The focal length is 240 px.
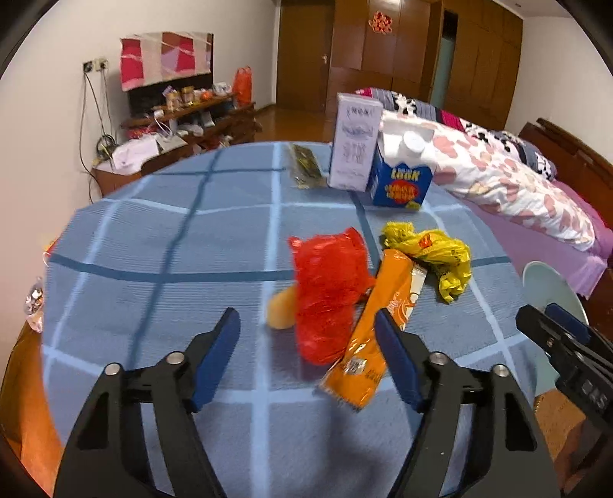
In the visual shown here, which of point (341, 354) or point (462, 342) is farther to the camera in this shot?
point (462, 342)

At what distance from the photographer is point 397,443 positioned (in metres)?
0.108

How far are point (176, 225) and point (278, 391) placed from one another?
212 mm

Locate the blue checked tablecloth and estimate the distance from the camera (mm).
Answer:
(161, 238), 229 mm

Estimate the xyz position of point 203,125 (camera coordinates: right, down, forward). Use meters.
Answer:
(-0.706, -0.863, 1.343)

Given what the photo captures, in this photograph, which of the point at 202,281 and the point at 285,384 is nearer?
the point at 285,384

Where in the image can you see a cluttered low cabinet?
[184, 119]

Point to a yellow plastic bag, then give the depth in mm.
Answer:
[433,253], 204 mm

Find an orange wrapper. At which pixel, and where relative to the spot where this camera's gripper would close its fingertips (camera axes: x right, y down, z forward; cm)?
[366, 338], offset (4.2, 2.7, 2.5)

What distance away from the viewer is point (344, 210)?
28.8cm

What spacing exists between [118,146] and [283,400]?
1.503 m

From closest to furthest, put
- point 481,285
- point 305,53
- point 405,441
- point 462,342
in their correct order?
point 405,441 → point 462,342 → point 481,285 → point 305,53

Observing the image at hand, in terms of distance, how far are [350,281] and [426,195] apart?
275 mm

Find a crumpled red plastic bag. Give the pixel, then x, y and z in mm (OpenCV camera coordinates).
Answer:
(326, 291), at (10, 21, 125)

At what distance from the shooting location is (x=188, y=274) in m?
0.202

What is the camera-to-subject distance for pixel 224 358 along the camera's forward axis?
84 millimetres

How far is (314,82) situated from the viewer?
3.011 m

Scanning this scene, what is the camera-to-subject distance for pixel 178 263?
21.1 cm

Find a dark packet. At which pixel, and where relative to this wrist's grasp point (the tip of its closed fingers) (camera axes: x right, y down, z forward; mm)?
(305, 167), offset (-2, -160, 204)

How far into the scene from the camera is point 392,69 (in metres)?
2.235

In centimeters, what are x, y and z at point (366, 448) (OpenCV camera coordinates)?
(3.8, 12.5, 10.8)

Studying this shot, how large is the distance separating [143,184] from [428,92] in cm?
324.6

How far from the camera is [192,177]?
32.4 centimetres
